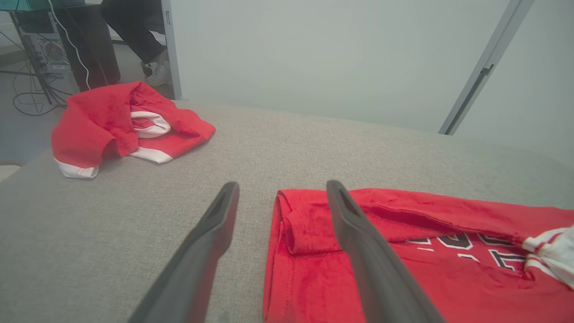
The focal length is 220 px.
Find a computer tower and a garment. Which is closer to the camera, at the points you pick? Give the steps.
Computer tower: at (50, 50), depth ≈ 100.1 cm
Garment: at (122, 121), depth ≈ 28.6 cm
Comparison: 28.6 < 100.1
Closer: garment
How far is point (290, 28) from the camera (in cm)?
65.0
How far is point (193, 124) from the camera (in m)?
0.327
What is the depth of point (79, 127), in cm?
24.4
